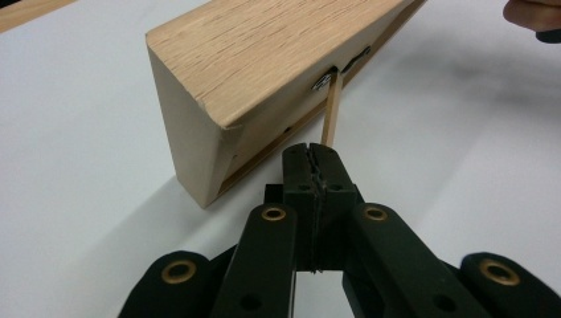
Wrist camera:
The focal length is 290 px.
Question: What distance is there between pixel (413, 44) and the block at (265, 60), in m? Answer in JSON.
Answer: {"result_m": 0.232}

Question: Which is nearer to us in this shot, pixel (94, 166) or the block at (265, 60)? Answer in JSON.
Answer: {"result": "block at (265, 60)"}

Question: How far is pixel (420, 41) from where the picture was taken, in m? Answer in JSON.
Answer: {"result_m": 0.255}

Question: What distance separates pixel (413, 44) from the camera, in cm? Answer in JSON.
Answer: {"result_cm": 25.3}

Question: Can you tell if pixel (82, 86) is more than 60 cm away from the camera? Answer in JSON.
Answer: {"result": false}

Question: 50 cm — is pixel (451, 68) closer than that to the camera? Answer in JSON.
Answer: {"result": true}

